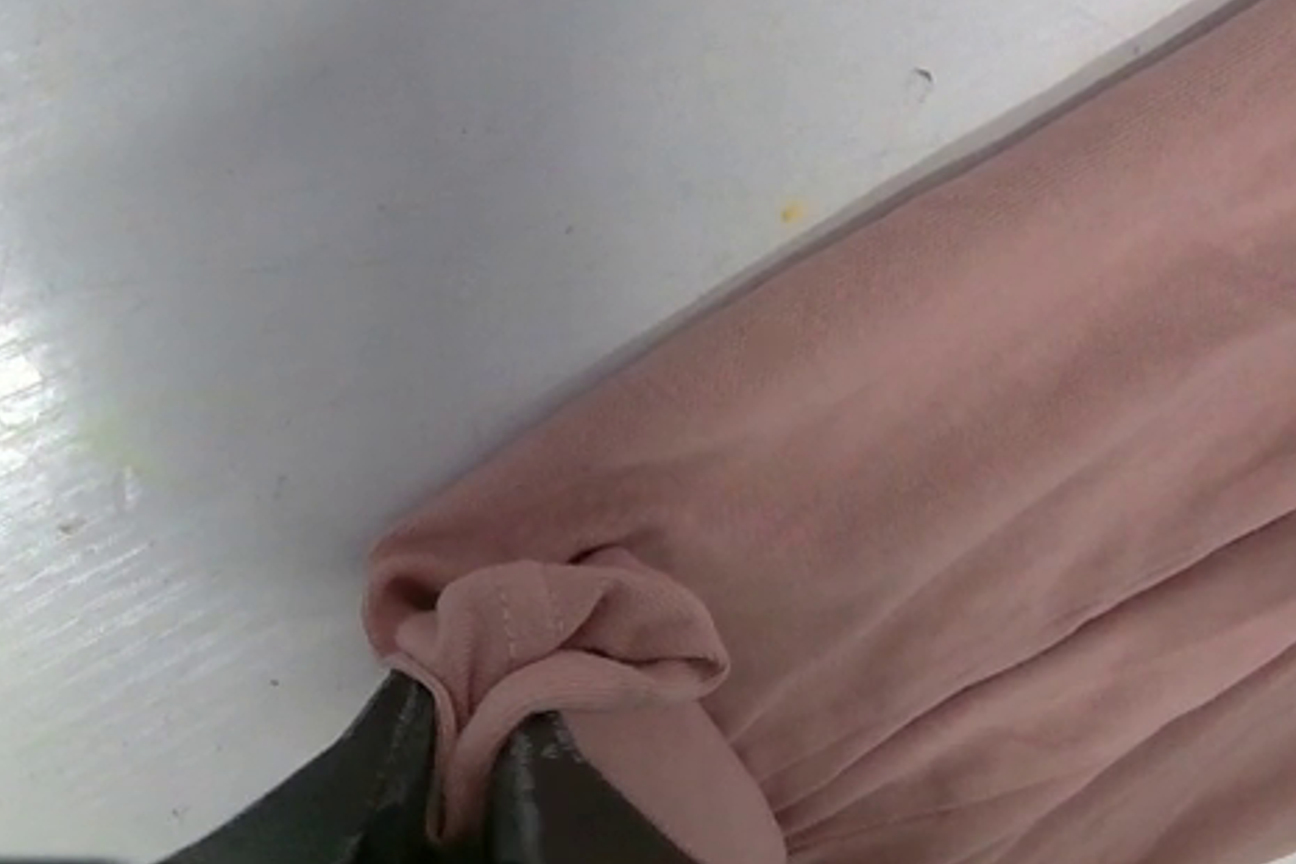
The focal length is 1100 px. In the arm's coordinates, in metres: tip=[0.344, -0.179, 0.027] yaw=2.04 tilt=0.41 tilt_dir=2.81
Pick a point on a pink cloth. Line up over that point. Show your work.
Pink cloth: pixel (979, 567)
Going straight down, the gripper lands at: (476, 682)
Error right in the image ≈ 0.089 m
Error up in the image ≈ -0.005 m (measured in the arm's xy plane; from this camera angle, the point appears above the landing spot)
Image right, in the arm's axes = (cos(yaw), sin(yaw)) = (cos(2.04), sin(2.04)) = (-0.452, 0.892)
Image up, in the arm's axes = (-sin(yaw), cos(yaw)) = (-0.892, -0.452)
Move = error right × image right + error up × image up = 0.089 × (-0.452, 0.892) + (-0.005) × (-0.892, -0.452) = (-0.036, 0.082) m
Target = tip + move = (0.344, -0.179) + (-0.036, 0.082) = (0.308, -0.097) m
Distance to move = √((-0.036)² + 0.082²) = 0.090 m
Lined up before the move (within 0.02 m)? 0.090 ≥ 0.02, so no
